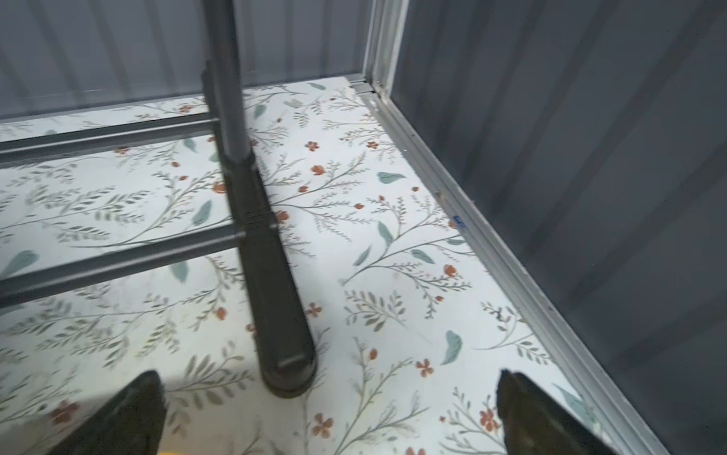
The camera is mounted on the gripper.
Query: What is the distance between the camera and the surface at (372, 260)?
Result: About 32.4 cm
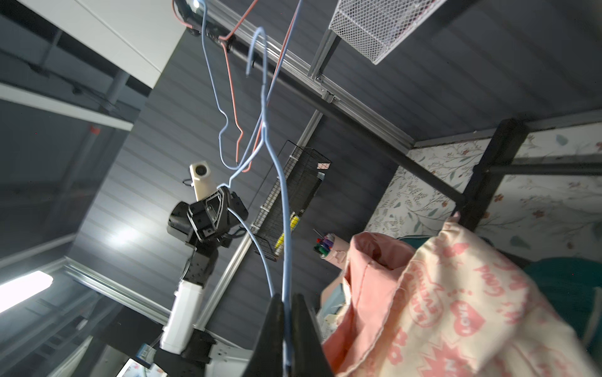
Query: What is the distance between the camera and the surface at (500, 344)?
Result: About 17.7 cm
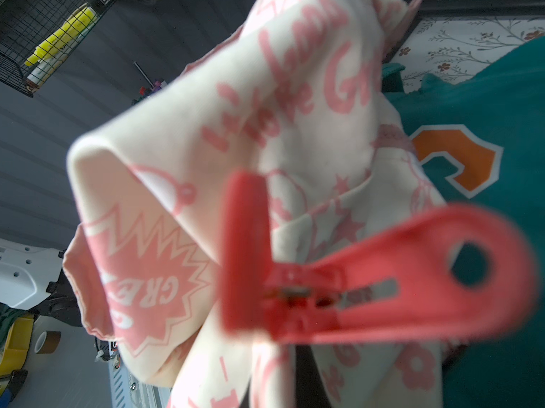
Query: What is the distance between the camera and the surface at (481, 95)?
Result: About 14.5 cm
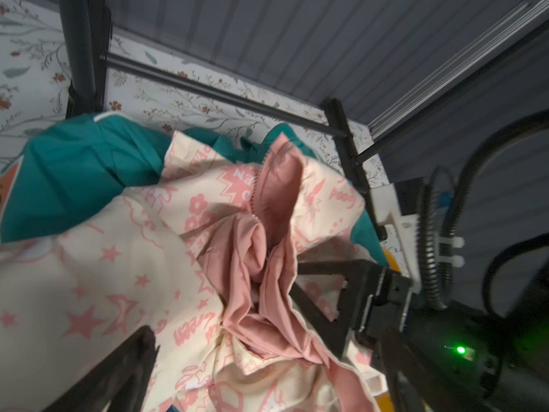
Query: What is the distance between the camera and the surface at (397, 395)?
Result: About 8.4 cm
